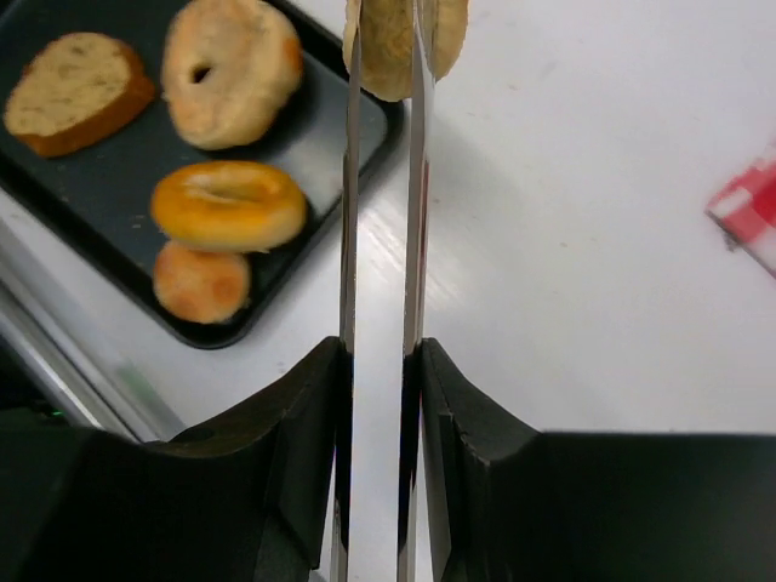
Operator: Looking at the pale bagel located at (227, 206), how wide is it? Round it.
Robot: About 4 in
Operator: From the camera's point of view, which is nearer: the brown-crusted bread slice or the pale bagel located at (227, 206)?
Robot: The pale bagel
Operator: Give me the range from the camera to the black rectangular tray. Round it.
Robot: About 14 in
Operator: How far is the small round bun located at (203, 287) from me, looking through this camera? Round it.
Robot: About 12 in
